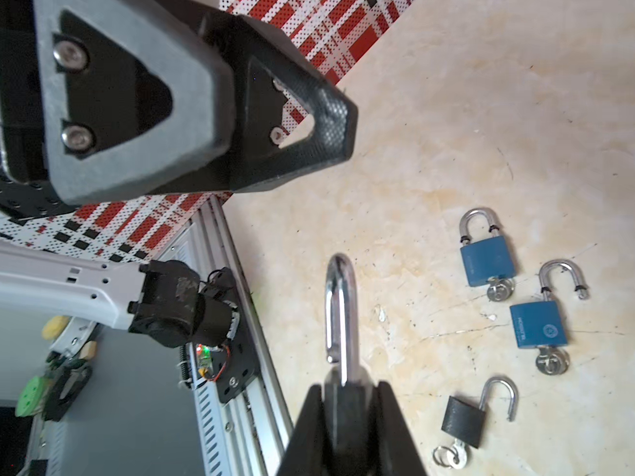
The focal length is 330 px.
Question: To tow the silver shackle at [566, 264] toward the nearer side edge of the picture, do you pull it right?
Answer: yes

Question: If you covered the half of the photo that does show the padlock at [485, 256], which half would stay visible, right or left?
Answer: left

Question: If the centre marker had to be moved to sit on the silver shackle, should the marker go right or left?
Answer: right

